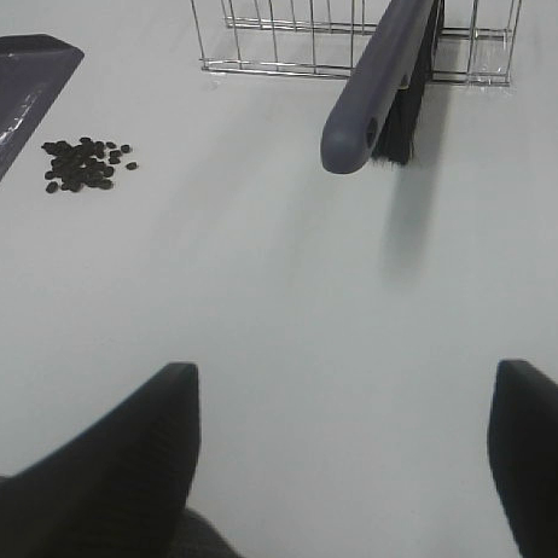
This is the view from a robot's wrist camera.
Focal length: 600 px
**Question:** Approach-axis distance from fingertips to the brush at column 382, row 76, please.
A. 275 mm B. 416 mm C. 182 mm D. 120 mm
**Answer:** A. 275 mm

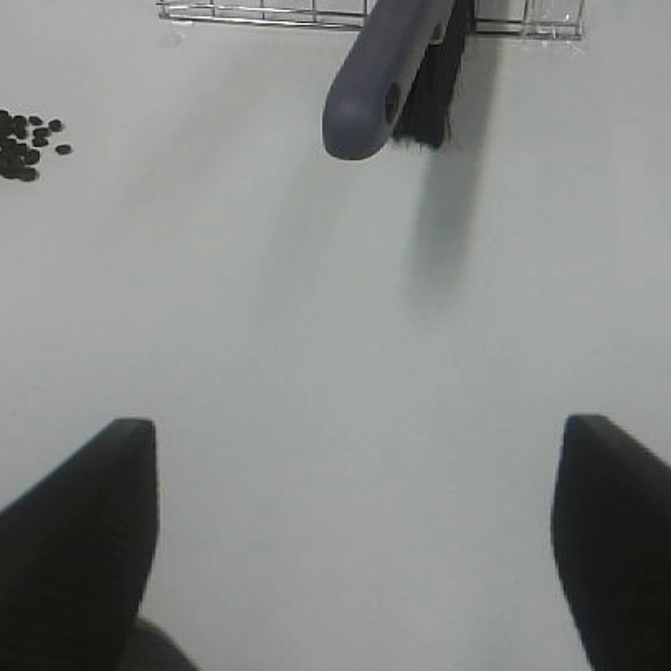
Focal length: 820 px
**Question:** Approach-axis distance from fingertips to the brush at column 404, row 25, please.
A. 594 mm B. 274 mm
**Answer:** B. 274 mm

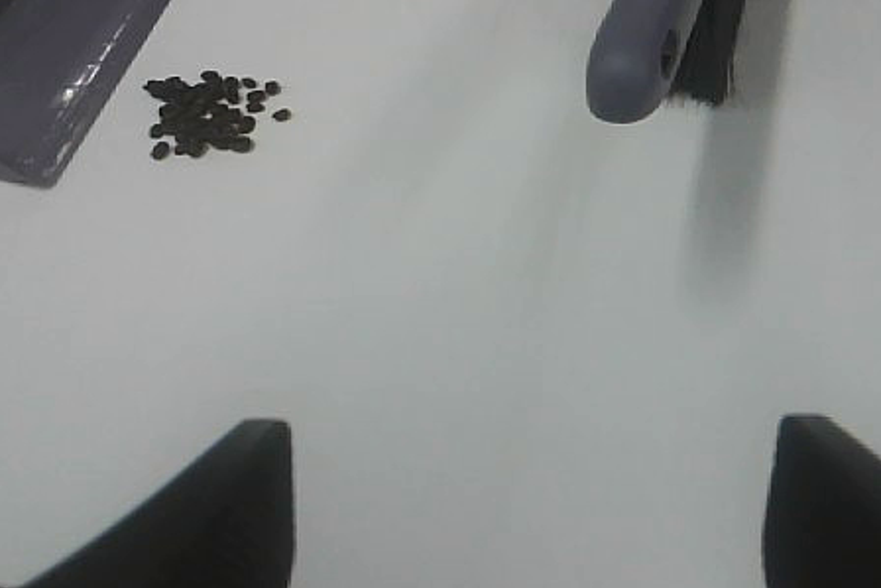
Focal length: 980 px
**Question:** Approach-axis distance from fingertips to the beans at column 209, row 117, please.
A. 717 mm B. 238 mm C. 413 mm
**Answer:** C. 413 mm

